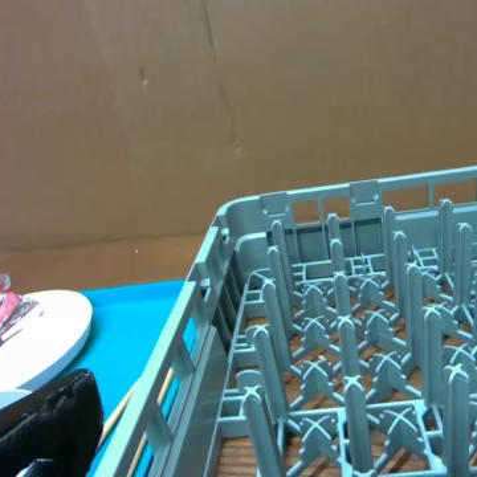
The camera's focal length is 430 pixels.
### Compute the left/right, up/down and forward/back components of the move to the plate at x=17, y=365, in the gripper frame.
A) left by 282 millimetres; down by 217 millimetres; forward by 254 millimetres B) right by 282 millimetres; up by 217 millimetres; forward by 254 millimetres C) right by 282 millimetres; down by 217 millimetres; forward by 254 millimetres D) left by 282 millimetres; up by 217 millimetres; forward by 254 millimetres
A

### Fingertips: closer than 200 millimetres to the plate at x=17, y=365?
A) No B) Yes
A

